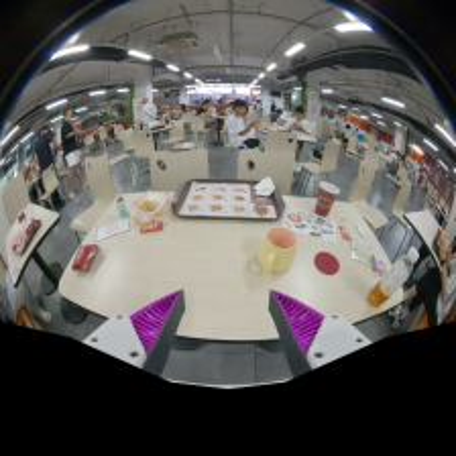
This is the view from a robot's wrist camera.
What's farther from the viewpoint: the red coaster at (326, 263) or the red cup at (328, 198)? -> The red cup lies farther out.
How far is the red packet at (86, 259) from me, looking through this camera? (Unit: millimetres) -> That's 430mm.
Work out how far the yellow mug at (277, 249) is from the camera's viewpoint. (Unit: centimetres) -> Maybe 41.6cm.
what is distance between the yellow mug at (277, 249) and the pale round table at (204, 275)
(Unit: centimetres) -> Roughly 20.2cm in a straight line.
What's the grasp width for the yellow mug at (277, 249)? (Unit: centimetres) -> Around 9.5cm, I'd say.
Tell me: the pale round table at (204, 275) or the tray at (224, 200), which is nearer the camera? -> The pale round table.
